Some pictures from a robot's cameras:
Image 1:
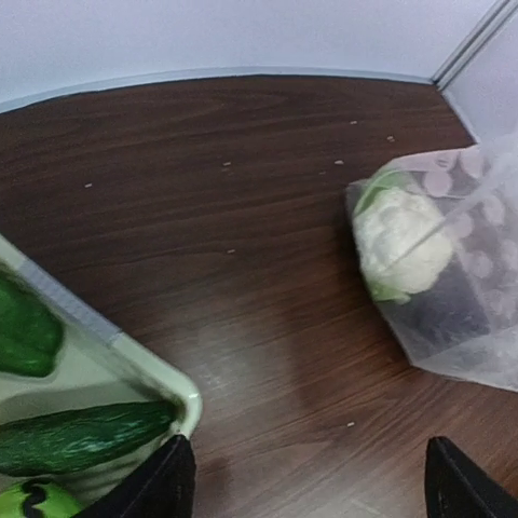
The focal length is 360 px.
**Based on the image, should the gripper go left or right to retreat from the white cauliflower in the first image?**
left

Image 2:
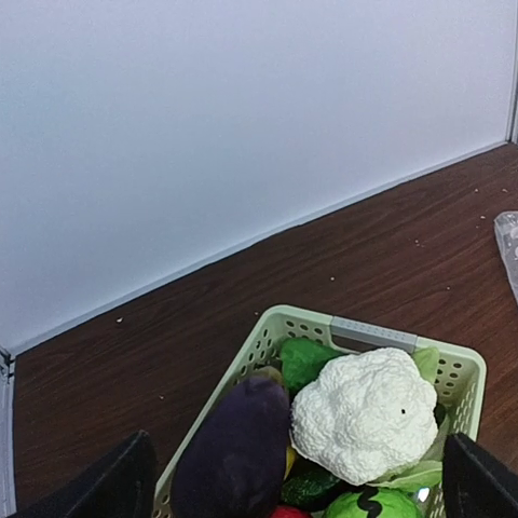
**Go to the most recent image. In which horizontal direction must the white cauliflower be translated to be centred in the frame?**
left

